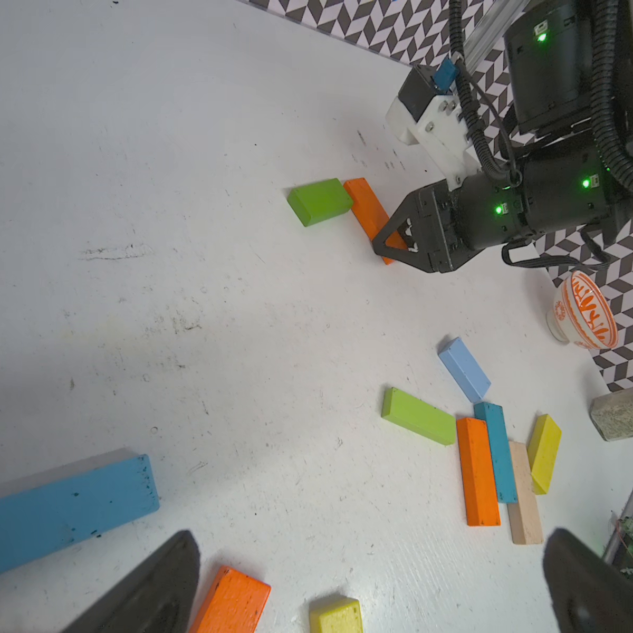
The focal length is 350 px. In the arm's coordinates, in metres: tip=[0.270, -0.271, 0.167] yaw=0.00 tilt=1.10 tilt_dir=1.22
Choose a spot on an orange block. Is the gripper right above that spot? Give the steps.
Orange block: at (236, 596)
Going straight down, the gripper lands at: (216, 547)
Offset right in the image ≈ 0.011 m
Offset up in the image ≈ -0.022 m
Image right, in the arm's axes = (cos(yaw), sin(yaw)) = (cos(0.00), sin(0.00)) = (1.000, 0.000)
Image up, in the arm's axes = (-sin(yaw), cos(yaw)) = (0.000, 1.000)
Move = offset right * image right + offset up * image up = 0.011 * (1.000, 0.000) + (-0.022) * (0.000, 1.000) = (0.011, -0.022) m
Goal = tip + move = (0.270, -0.271) + (0.011, -0.022) = (0.281, -0.293) m
Length of the move = sqrt(0.011^2 + (-0.022)^2) = 0.025 m
Lined up (within 0.02 m)? 0.025 >= 0.02, so no
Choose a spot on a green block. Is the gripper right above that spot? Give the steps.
Green block: at (405, 410)
Going straight down, the gripper lands at: (216, 547)
Offset right in the image ≈ 0.137 m
Offset up in the image ≈ 0.098 m
Image right, in the arm's axes = (cos(yaw), sin(yaw)) = (cos(0.00), sin(0.00)) = (1.000, 0.000)
Image up, in the arm's axes = (-sin(yaw), cos(yaw)) = (0.000, 1.000)
Move = offset right * image right + offset up * image up = 0.137 * (1.000, 0.000) + 0.098 * (0.000, 1.000) = (0.137, 0.098) m
Goal = tip + move = (0.270, -0.271) + (0.137, 0.098) = (0.407, -0.173) m
Length of the move = sqrt(0.137^2 + 0.098^2) = 0.168 m
Lined up (within 0.02 m)? 0.168 >= 0.02, so no
